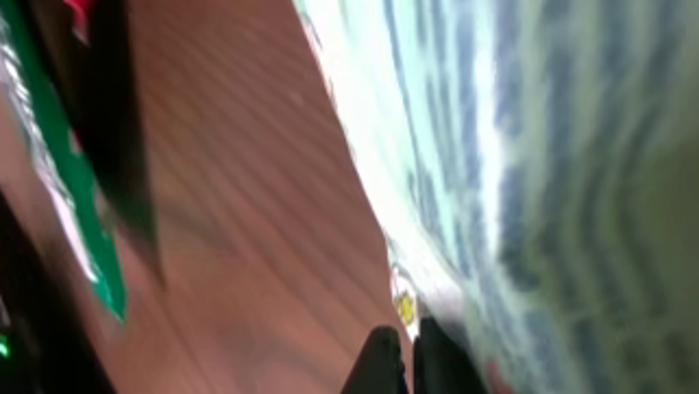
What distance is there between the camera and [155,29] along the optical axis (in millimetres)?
195

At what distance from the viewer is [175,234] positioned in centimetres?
23.2

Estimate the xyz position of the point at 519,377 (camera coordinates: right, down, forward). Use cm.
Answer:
(1.8, 1.9, 7.7)

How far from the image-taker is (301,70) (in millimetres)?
135

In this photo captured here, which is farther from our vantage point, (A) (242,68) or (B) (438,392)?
(A) (242,68)

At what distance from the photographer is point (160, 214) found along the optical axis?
0.240 metres

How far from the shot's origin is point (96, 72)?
0.838 feet

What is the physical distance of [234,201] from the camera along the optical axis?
18.2 cm

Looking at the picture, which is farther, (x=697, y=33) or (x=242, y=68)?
(x=242, y=68)

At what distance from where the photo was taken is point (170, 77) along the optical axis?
7.64 inches

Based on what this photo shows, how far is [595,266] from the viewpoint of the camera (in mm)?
71

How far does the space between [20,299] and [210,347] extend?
297 mm

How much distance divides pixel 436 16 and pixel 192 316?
18.6 cm

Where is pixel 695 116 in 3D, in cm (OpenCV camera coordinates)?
(3.1, -0.7, 6.1)

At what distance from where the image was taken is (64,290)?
17.67 inches

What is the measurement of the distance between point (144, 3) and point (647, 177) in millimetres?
163

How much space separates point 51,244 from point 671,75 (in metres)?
0.437

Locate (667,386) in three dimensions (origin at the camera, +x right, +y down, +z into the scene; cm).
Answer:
(3.1, 1.9, 6.9)

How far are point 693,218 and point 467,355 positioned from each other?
3.2 centimetres
